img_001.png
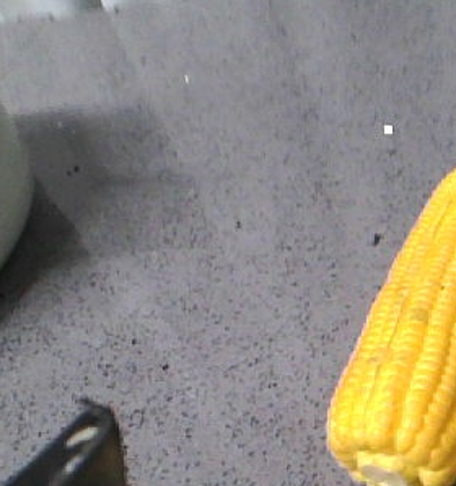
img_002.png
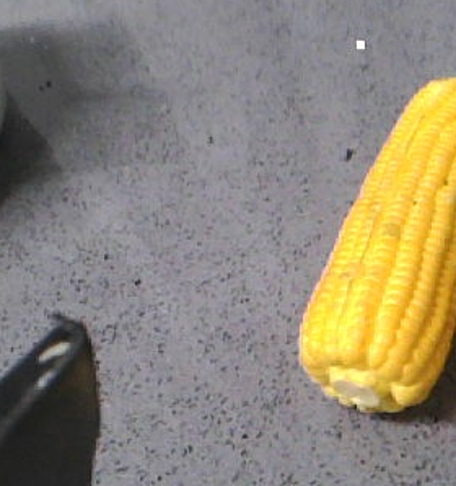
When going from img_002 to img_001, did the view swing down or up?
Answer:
up
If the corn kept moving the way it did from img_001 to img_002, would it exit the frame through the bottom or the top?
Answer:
the top
